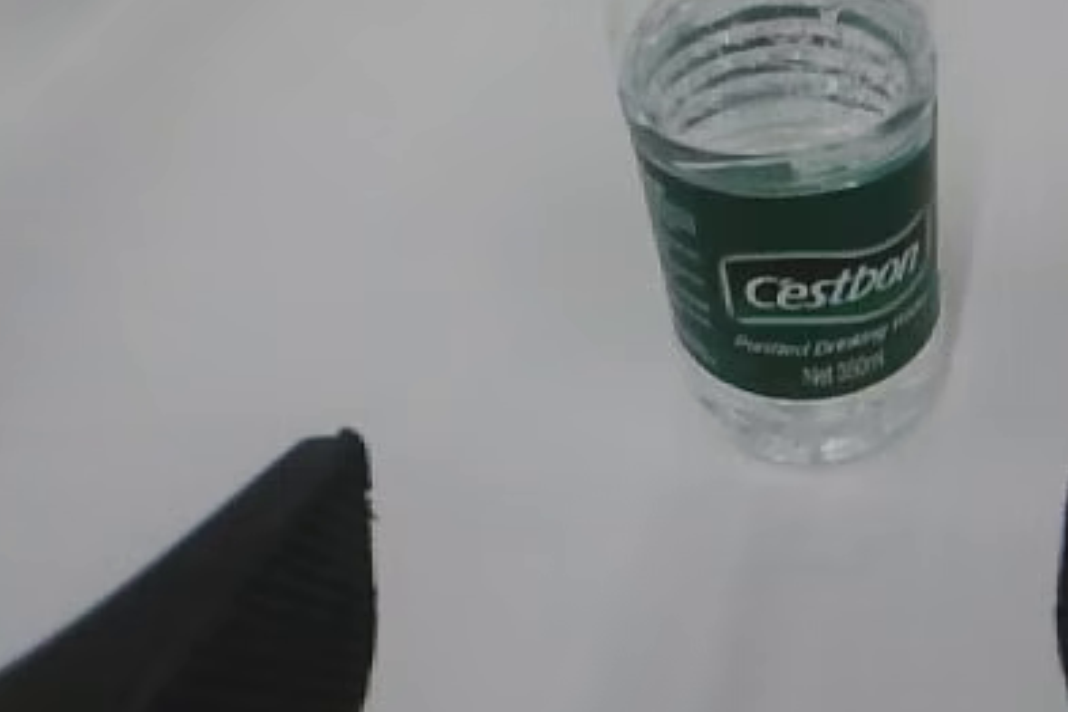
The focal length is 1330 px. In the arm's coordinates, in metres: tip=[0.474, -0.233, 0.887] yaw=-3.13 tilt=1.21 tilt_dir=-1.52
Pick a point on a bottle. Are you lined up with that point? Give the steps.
Bottle: at (770, 1)
Where the gripper would land if lowered straight down: below the image
Offset right in the image ≈ 0.010 m
Offset up in the image ≈ 0.113 m
Image right, in the arm's axes = (cos(yaw), sin(yaw)) = (cos(-3.13), sin(-3.13)) = (-1.000, -0.012)
Image up, in the arm's axes = (-sin(yaw), cos(yaw)) = (0.012, -1.000)
Move = offset right × image right + offset up × image up = 0.010 × (-1.000, -0.012) + 0.113 × (0.012, -1.000) = (-0.009, -0.113) m
New position = tip + move = (0.474, -0.233) + (-0.009, -0.113) = (0.465, -0.346) m
Length of the move = √((-0.009)² + (-0.113)²) = 0.113 m
Lined up (within 0.02 m)? 0.113 ≥ 0.02, so no
